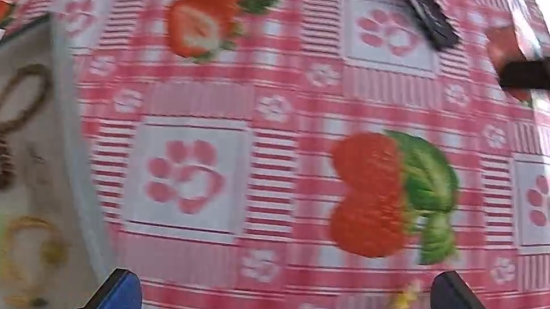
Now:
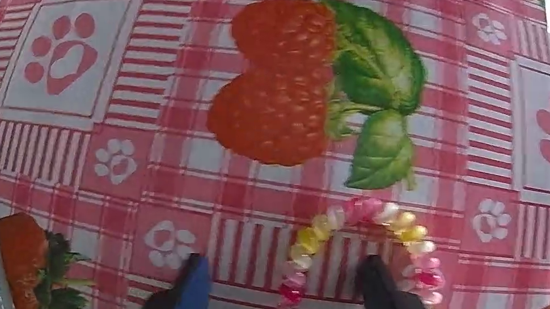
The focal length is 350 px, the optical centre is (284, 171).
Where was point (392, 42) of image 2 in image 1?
[436, 162]
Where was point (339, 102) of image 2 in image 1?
[408, 210]
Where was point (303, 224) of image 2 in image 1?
[395, 292]
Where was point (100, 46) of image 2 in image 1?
[225, 173]
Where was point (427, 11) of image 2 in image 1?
[455, 132]
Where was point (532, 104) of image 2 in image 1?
[524, 187]
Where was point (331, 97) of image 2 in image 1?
[402, 207]
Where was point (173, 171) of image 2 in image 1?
[306, 269]
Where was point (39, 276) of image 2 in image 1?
out of view
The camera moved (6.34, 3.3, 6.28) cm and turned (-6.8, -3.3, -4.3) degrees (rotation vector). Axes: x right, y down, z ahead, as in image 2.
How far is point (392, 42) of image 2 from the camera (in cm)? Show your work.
Same point in image 1: (436, 162)
Lens distortion: too large to triangulate
Depth ≈ 13.9 cm
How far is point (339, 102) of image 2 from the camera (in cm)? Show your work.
Same point in image 1: (408, 210)
Lens distortion: too large to triangulate
Depth ≈ 13.4 cm
